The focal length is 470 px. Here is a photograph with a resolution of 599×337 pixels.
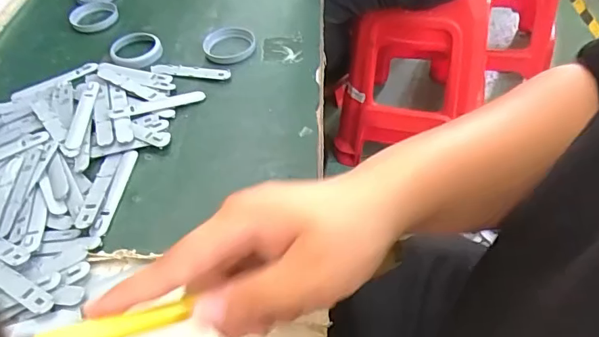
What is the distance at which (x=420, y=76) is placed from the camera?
1584 millimetres

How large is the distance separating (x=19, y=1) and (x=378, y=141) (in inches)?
36.85

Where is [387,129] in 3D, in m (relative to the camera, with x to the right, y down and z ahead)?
(0.243, -0.107, 1.301)

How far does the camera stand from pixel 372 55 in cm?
120.8

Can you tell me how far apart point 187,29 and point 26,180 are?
27.1cm

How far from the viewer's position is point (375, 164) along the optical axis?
0.299 meters

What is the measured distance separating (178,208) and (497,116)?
0.263 metres

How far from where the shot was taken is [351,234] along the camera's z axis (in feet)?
0.804

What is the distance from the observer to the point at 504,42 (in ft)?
5.764

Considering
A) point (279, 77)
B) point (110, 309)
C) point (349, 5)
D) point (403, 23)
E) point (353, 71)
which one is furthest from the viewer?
point (353, 71)

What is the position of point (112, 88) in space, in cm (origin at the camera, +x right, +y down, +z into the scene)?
(-19.6, -8.4, 49.7)

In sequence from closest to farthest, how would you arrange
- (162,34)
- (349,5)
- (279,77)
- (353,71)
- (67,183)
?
(67,183), (279,77), (162,34), (349,5), (353,71)

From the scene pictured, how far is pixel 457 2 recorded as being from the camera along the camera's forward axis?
39.43 inches

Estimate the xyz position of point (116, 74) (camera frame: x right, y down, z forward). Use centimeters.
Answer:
(-19.7, -10.2, 50.9)

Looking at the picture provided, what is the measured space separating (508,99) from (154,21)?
0.444 meters

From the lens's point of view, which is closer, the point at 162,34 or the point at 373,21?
the point at 162,34

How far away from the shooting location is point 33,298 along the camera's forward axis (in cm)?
33.0

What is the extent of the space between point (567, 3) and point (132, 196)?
1.962 metres

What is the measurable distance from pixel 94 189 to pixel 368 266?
27.0 cm

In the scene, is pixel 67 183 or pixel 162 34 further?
pixel 162 34

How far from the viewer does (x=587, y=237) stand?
22.1 centimetres

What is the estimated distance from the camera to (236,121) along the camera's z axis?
0.468 meters

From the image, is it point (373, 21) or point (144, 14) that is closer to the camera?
point (144, 14)
